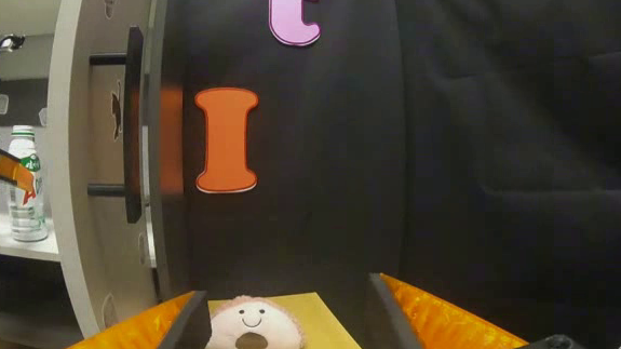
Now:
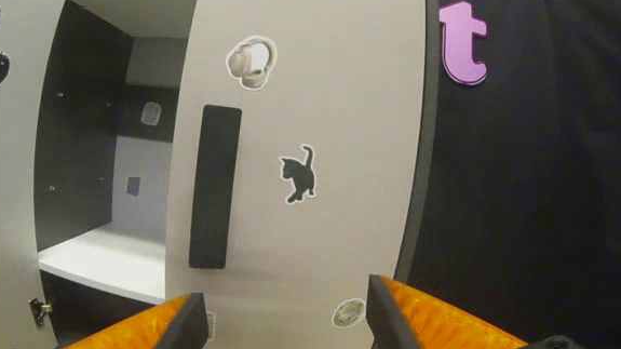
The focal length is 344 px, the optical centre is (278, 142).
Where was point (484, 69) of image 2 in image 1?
[316, 30]
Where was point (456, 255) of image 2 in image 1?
[310, 212]
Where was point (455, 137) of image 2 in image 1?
[286, 97]
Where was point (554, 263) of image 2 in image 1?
[426, 213]
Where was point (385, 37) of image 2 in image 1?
hidden
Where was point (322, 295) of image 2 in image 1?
hidden
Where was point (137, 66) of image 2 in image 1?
out of view
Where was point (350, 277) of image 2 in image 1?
hidden
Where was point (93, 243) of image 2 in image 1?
out of view
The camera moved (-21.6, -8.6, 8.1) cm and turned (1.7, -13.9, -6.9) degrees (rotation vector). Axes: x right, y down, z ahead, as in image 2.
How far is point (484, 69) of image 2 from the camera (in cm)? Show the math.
Same point in image 1: (316, 30)
Lens distortion: too large to triangulate
Estimated depth ≈ 86.9 cm
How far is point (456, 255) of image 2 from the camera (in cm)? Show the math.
Same point in image 1: (310, 212)
Lens distortion: too large to triangulate
Estimated depth ≈ 85.7 cm
